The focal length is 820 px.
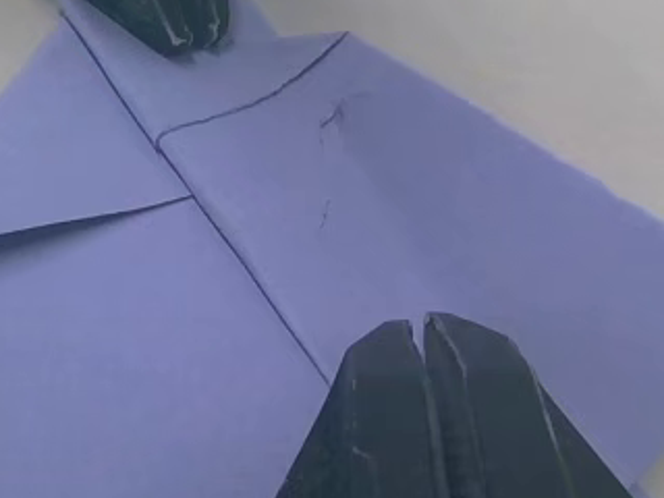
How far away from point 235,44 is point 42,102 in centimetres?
3.3

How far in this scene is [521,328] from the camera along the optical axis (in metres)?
0.109

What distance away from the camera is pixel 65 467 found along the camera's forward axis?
0.093m

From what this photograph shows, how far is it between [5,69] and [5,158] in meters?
0.022

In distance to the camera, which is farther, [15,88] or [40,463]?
[15,88]

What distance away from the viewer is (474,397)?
7.1 cm

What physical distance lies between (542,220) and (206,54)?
0.062m

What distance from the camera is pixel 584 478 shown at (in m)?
0.066

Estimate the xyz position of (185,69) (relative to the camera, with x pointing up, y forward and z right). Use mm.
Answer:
(29, 134, -24)

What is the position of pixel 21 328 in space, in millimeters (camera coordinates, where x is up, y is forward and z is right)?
(-10, 100, -38)

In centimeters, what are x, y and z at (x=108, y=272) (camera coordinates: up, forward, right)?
(-0.3, 10.6, -2.9)

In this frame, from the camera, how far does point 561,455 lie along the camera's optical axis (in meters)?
0.067

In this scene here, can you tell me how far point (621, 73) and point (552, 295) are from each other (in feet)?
0.219

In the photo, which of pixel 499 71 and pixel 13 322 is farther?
pixel 499 71

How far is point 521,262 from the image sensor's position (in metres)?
0.115

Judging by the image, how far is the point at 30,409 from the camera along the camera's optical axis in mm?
96

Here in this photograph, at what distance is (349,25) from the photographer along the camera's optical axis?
0.490ft

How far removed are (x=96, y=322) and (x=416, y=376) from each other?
45mm

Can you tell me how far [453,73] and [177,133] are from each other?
5.3 cm

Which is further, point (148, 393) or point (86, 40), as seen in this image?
point (86, 40)

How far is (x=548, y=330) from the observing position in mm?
108
